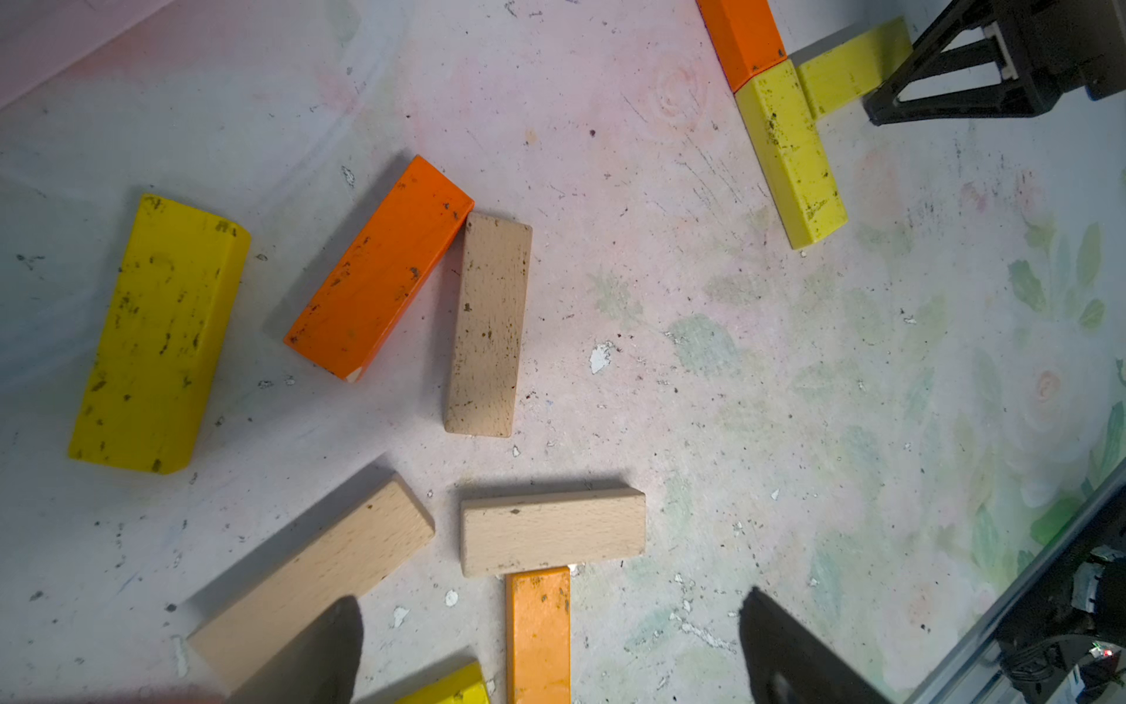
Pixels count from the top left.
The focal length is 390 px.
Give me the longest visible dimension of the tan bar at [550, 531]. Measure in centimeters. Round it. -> 9 centimetres
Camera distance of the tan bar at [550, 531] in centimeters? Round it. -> 18 centimetres
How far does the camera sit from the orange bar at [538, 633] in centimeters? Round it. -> 18 centimetres
